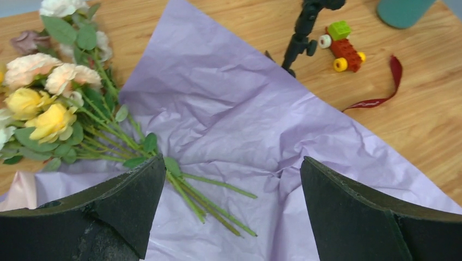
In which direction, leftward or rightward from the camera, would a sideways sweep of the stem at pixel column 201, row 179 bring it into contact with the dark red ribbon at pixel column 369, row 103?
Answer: rightward
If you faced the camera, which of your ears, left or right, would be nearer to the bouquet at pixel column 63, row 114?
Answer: right
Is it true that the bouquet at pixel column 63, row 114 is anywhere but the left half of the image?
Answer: no
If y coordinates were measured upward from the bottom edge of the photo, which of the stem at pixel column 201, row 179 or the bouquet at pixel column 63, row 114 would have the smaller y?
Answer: the stem
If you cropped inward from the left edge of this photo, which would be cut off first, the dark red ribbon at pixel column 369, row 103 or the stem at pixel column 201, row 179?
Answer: the stem
